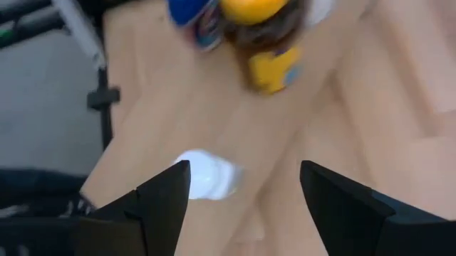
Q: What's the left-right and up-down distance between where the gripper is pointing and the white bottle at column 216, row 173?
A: left: 19 millimetres, down: 45 millimetres
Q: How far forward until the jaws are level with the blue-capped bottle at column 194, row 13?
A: ~162 millimetres
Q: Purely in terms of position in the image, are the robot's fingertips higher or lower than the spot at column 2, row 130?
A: lower
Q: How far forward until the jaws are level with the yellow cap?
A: ~72 millimetres
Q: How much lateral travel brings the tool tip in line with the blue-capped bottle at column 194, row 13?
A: left: 44 millimetres
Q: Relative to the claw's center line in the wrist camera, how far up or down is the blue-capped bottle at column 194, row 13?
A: up: 83 millimetres
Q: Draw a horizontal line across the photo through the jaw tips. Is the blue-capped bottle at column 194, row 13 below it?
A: no
